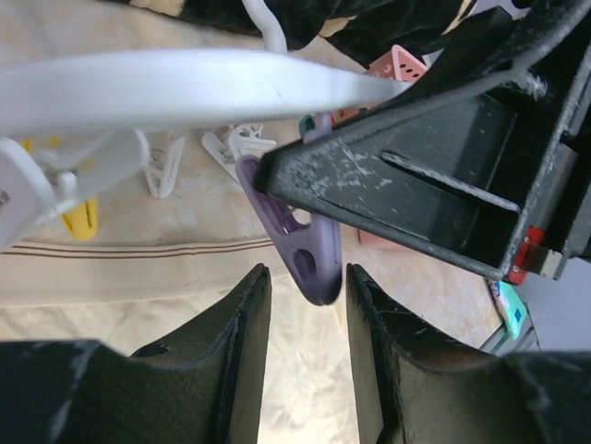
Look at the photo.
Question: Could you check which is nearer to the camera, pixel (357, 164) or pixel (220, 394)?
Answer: pixel (220, 394)

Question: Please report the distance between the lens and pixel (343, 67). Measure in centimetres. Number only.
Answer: 50

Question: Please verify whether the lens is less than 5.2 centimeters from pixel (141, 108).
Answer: Nope

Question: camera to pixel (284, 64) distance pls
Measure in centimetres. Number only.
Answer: 8

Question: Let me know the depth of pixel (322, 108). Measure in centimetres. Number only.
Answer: 10

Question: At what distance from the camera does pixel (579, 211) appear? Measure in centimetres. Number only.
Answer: 12

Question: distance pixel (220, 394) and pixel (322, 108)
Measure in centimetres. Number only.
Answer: 7

